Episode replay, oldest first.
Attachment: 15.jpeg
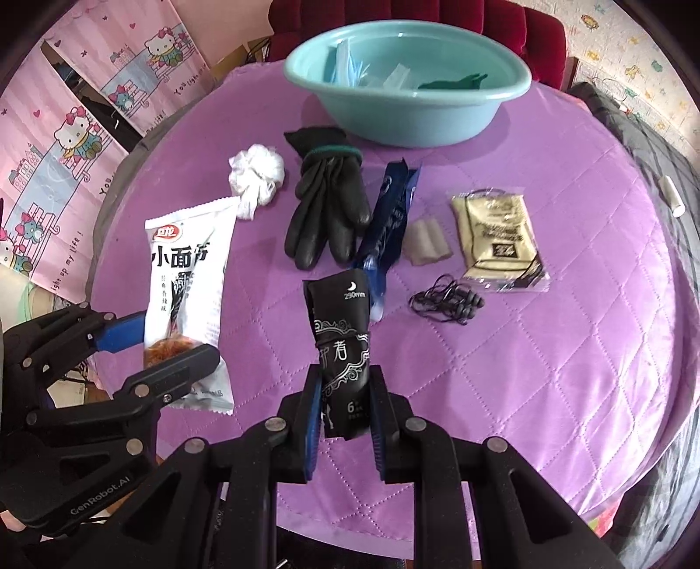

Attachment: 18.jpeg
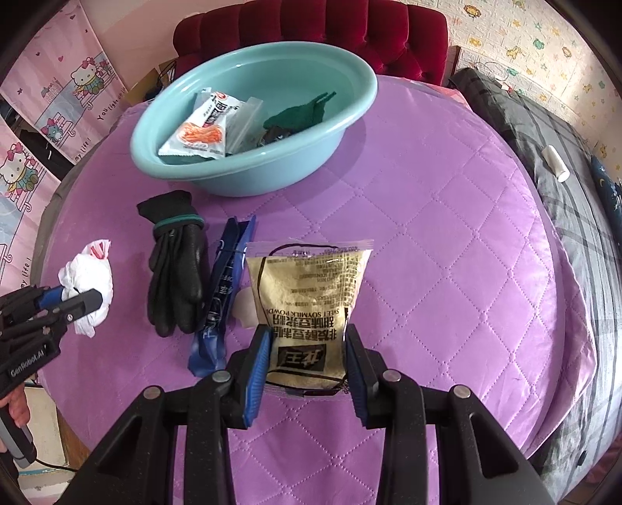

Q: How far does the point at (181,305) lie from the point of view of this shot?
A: 19.4 cm.
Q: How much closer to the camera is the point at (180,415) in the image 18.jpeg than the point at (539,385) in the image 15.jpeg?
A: 9.8 cm.
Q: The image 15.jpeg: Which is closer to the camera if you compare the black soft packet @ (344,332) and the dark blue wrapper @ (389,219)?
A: The black soft packet.
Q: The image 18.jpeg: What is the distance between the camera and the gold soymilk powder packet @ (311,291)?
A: 12.7 cm.
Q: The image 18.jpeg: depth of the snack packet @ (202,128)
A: 20.9 cm.
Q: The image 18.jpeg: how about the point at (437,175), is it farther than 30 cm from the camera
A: No.
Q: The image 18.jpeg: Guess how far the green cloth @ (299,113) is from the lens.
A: 23.4 cm.
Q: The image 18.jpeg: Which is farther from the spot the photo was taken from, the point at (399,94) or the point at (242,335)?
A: The point at (399,94).
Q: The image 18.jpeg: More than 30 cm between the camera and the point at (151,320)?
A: No.
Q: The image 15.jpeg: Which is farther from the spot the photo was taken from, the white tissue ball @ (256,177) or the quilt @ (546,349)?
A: The white tissue ball.
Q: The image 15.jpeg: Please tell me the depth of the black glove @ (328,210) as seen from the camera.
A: 21.4 cm.
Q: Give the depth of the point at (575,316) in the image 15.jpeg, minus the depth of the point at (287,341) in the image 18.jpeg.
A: 4.6 cm.
